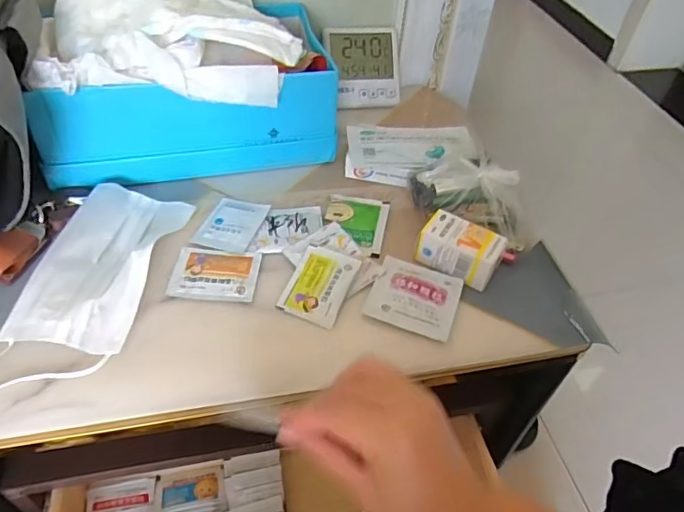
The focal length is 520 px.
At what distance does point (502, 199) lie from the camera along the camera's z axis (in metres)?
0.464

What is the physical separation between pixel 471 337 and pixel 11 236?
37.0 centimetres

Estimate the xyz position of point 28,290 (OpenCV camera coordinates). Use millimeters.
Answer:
(-233, 25, 383)

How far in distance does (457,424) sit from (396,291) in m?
0.217

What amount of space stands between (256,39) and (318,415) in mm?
346

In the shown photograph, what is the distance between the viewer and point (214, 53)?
1.594ft

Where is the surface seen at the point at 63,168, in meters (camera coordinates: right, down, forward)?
(-0.251, -0.080, 0.467)

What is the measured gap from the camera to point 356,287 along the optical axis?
0.427 meters

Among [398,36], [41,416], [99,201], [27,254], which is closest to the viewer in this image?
[41,416]

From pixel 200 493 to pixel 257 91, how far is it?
0.399 metres

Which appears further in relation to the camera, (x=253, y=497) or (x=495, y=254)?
(x=253, y=497)

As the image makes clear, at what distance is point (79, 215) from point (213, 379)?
193mm

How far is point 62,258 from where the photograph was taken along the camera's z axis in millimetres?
405

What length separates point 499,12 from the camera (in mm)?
2559

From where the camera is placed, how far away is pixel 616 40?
1.917m

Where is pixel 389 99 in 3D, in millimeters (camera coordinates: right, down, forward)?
(58, -190, 629)

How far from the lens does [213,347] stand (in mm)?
389

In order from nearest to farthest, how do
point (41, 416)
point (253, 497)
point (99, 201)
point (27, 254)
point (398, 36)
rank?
point (41, 416) → point (27, 254) → point (99, 201) → point (253, 497) → point (398, 36)

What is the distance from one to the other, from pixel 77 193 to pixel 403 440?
370mm

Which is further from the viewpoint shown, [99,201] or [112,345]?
[99,201]

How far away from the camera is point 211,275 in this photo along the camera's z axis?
42.7cm

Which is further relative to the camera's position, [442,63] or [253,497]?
[442,63]

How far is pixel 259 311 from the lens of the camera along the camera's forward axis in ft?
1.346
